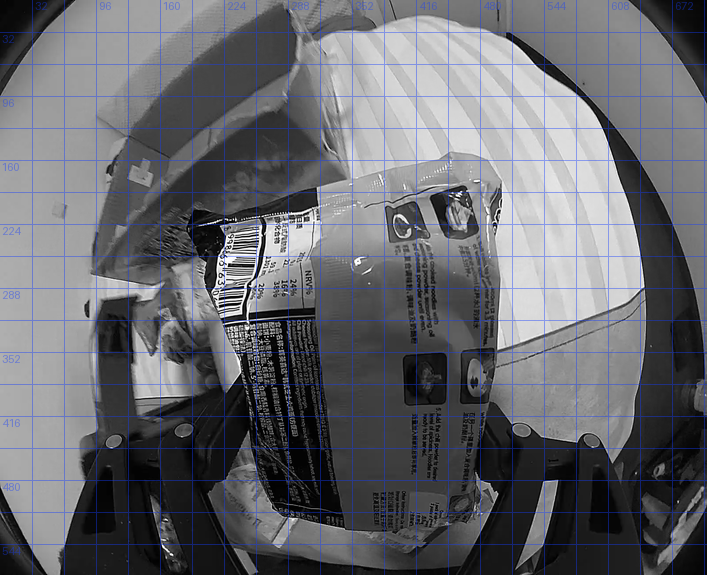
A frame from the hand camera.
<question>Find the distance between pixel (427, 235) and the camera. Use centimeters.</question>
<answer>Its depth is about 7.5 centimetres.</answer>
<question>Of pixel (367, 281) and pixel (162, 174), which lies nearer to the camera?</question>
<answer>pixel (367, 281)</answer>
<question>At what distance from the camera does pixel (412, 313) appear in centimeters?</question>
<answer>Close to 7.3 centimetres.</answer>
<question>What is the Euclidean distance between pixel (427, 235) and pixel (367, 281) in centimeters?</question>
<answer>Straight line: 2.2 centimetres.</answer>
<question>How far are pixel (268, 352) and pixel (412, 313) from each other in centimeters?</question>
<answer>I'd say 4.6 centimetres.</answer>
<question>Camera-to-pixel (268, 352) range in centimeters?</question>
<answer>Maybe 8.2 centimetres.</answer>
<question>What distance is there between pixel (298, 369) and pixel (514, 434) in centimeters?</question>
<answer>~7.0 centimetres</answer>
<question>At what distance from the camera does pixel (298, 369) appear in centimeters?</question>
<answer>About 8.0 centimetres.</answer>
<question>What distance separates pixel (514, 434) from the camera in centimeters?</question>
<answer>Depth: 6.4 centimetres.</answer>
